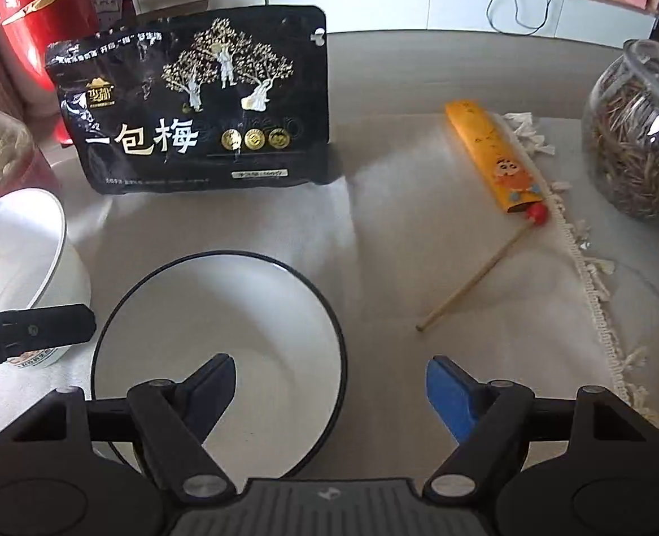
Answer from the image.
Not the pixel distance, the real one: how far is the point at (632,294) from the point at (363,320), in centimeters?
~23.7 cm
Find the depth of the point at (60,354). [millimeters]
~277 mm
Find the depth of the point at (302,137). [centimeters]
~32.0 cm
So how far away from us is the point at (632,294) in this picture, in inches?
~11.6 in
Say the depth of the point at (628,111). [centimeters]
~29.0 cm
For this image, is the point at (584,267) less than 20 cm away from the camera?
Nope
